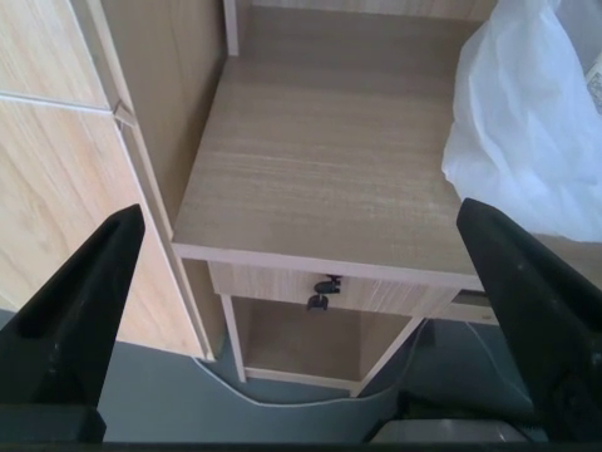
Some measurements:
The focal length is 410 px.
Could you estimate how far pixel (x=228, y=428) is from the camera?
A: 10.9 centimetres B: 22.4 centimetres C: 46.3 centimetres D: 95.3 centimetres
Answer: D
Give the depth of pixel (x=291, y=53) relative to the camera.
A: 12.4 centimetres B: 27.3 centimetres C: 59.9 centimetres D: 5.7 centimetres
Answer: C
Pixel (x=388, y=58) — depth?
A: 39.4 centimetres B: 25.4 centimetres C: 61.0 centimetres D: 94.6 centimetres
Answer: C
